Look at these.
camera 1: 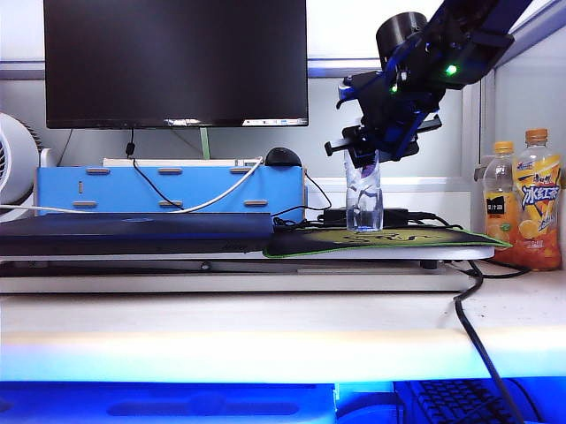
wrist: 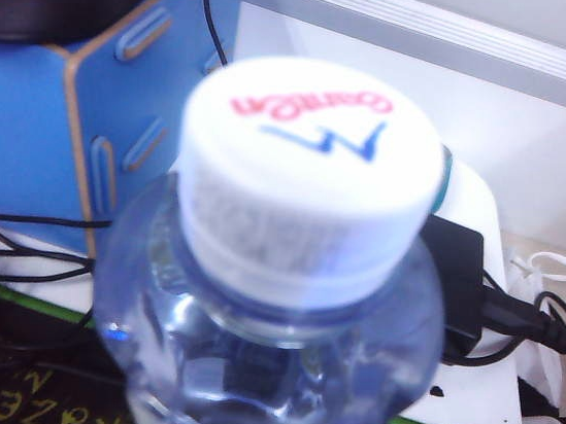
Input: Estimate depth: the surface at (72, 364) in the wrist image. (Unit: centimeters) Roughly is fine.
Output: 21
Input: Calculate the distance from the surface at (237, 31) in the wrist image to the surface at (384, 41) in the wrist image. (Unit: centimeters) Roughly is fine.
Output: 11
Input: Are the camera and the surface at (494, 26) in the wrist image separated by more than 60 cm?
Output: No.
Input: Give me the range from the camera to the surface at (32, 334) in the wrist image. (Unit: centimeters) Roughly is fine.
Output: 22
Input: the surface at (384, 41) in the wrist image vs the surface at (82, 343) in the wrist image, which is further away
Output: surface at (384, 41) in the wrist image
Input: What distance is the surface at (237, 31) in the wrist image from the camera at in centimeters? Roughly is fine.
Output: 36
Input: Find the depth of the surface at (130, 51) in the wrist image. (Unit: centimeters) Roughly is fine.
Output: 20
